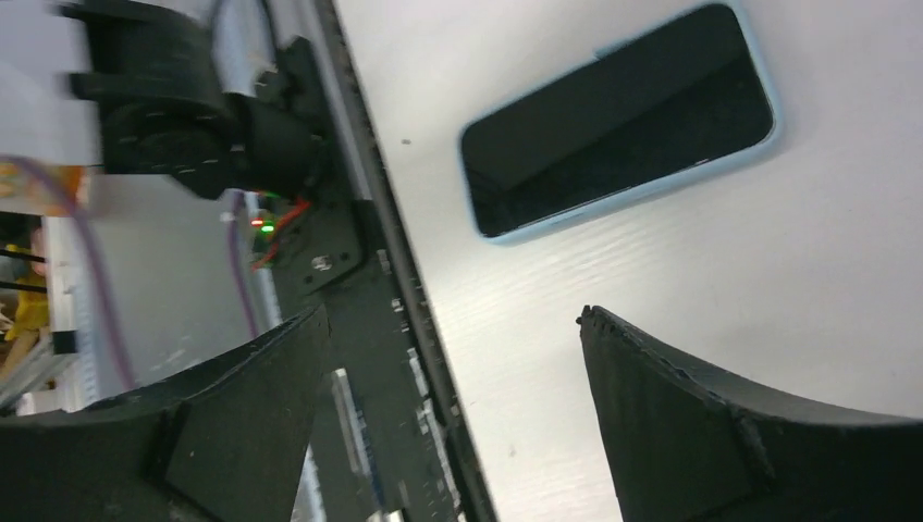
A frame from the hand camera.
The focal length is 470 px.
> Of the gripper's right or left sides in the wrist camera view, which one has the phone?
right
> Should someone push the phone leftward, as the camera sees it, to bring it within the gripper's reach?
yes
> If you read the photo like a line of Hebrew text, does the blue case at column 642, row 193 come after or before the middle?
before
